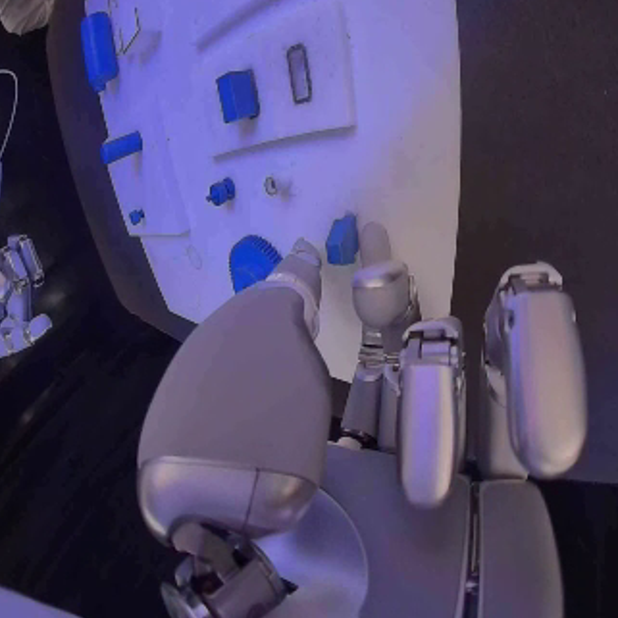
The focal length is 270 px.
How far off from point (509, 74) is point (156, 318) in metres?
0.535

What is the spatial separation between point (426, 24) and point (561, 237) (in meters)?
0.108

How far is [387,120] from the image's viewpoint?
114 millimetres

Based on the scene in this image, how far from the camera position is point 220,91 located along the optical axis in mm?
124

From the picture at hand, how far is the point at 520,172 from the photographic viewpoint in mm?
93

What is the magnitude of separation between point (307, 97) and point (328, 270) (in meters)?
0.094

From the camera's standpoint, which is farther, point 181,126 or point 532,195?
point 181,126

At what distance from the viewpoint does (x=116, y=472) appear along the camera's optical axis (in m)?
0.595

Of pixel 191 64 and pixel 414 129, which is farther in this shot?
pixel 191 64

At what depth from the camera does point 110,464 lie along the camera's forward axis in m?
0.610

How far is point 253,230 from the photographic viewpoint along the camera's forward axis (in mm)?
206

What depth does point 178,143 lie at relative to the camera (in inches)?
7.82

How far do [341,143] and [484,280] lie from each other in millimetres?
102

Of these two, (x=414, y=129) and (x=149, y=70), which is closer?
(x=414, y=129)

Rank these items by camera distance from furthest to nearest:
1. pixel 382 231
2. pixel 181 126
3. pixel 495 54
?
1. pixel 181 126
2. pixel 382 231
3. pixel 495 54

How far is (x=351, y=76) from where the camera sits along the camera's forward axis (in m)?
0.111

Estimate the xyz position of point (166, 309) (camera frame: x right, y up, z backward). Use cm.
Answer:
(-23.2, -0.1, -39.6)

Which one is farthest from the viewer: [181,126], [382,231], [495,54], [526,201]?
[181,126]

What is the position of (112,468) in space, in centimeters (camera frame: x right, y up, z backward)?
(-58.2, -37.6, -60.3)

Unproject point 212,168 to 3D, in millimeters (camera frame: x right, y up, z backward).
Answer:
(-79, 90, -194)

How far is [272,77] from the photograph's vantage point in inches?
4.97

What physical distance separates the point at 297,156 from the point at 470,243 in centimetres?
11.0

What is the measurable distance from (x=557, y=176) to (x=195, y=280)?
13.19 inches
